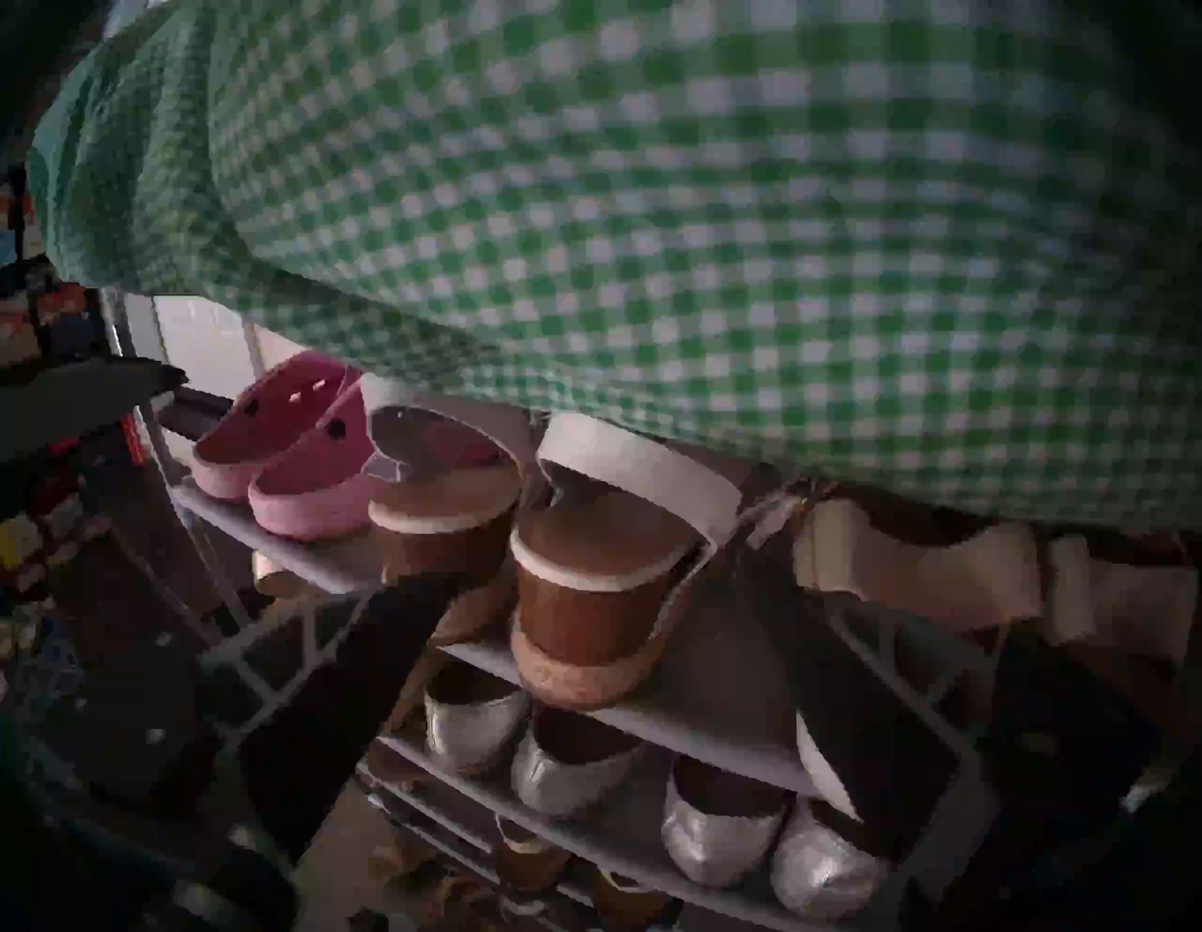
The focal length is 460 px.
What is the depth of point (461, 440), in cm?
22.9
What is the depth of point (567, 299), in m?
0.07
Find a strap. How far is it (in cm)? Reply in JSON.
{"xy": [582, 445], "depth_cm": 13.8}
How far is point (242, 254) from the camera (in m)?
0.10
